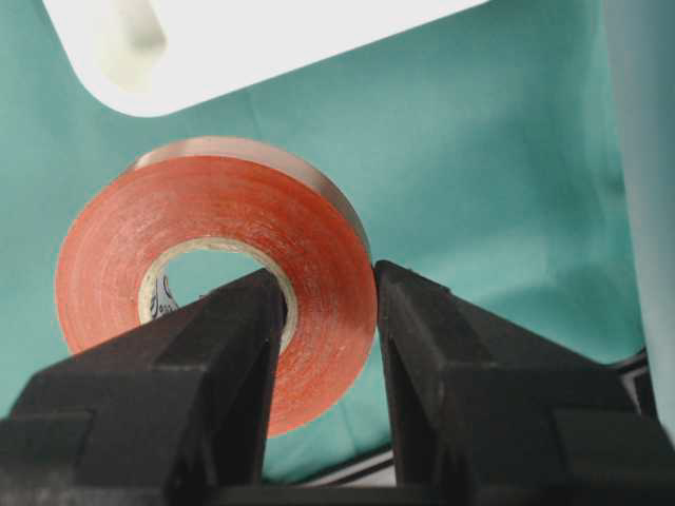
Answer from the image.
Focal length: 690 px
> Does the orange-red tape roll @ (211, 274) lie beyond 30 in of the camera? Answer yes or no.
no
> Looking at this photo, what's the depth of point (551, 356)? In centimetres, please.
9.4 cm
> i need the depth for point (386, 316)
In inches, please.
5.5 in
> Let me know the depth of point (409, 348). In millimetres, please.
117 mm
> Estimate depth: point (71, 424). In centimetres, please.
7.9 cm
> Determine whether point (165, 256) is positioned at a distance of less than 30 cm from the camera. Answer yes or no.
yes
